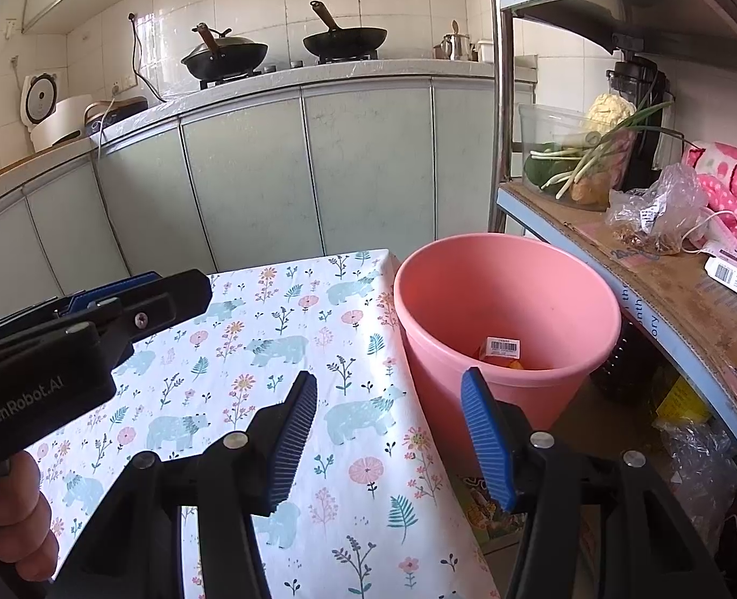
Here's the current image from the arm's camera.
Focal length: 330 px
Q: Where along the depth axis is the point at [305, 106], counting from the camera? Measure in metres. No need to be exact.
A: About 0.85 metres
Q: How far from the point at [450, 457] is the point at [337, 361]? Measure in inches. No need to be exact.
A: About 7 inches
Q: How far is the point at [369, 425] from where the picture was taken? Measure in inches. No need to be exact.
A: About 9 inches
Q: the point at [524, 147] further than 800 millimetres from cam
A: No
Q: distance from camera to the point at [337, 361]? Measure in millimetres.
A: About 295 millimetres
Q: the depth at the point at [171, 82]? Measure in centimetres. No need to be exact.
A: About 112 centimetres
